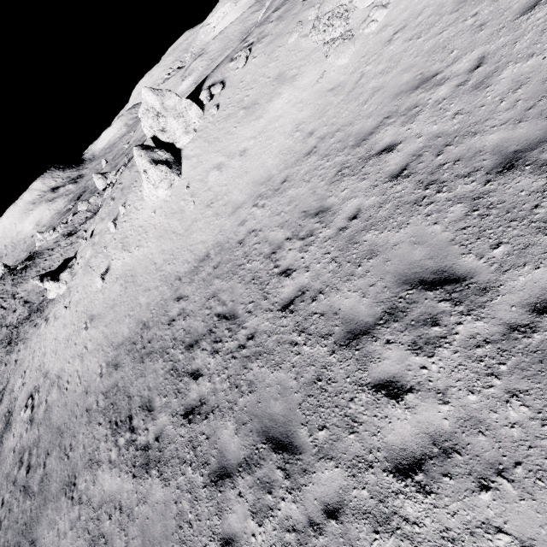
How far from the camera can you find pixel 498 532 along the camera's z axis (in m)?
2.93

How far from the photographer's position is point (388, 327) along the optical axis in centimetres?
491

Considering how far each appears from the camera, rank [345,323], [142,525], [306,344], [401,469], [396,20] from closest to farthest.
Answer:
[401,469]
[345,323]
[306,344]
[142,525]
[396,20]

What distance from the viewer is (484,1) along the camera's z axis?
22.1 feet

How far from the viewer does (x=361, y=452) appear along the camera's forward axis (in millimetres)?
4281

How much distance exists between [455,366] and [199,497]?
5919mm

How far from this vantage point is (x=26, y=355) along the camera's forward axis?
23.0 meters

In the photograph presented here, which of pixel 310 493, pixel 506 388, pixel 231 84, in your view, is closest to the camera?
pixel 506 388

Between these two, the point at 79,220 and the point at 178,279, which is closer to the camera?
the point at 178,279

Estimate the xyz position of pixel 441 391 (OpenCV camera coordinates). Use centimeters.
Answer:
(240, 169, 391)

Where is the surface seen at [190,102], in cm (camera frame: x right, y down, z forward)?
(-502, -1033, 1648)

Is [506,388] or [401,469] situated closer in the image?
[506,388]

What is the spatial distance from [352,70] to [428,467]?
11832 mm

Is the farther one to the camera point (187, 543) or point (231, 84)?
point (231, 84)

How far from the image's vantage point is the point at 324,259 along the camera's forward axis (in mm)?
6949

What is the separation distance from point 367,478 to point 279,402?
2166 millimetres

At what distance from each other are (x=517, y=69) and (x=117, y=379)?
15.2m

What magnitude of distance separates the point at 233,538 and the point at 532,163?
8303 mm

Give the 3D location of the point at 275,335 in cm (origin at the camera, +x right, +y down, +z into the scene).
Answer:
(5, 157, 692)

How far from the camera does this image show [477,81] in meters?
6.02

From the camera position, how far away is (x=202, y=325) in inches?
368

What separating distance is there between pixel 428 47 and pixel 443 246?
21.2ft

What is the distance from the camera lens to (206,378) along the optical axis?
788 cm
